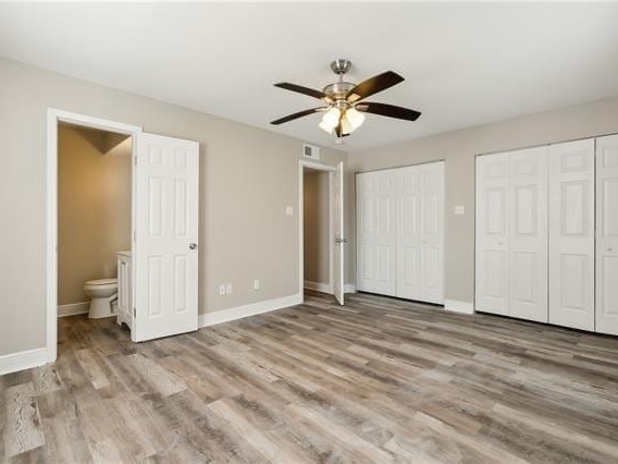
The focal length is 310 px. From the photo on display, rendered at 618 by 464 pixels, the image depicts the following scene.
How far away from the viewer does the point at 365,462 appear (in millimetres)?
1546

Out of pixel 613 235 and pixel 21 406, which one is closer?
pixel 21 406

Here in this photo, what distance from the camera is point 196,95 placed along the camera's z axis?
3202 mm

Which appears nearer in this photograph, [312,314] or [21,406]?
[21,406]

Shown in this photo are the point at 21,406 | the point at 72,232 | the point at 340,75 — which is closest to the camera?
the point at 21,406

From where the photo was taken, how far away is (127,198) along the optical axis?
182 inches

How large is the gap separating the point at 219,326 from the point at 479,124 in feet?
13.9

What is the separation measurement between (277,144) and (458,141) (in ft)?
8.36

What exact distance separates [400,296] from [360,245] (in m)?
1.11

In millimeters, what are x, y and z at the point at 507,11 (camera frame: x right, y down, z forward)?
(1256, -1398, 2012)

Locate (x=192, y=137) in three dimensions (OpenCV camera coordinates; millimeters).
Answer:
(-1373, -1100, 3593)

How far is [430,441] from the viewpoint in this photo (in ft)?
5.62

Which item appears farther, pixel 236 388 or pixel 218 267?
pixel 218 267

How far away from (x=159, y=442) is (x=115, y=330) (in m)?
2.27

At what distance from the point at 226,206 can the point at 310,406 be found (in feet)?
8.56

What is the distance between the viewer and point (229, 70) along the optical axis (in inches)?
106

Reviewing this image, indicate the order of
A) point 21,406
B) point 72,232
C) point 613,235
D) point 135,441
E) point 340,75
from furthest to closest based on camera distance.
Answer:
point 72,232 > point 613,235 > point 340,75 > point 21,406 > point 135,441

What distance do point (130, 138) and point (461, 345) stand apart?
457cm

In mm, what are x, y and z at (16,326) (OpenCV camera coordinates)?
(-2389, 768, 2468)

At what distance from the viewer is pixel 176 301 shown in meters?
3.34

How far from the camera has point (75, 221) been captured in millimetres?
4186

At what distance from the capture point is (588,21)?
2.11 meters

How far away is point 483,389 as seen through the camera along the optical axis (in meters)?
2.28
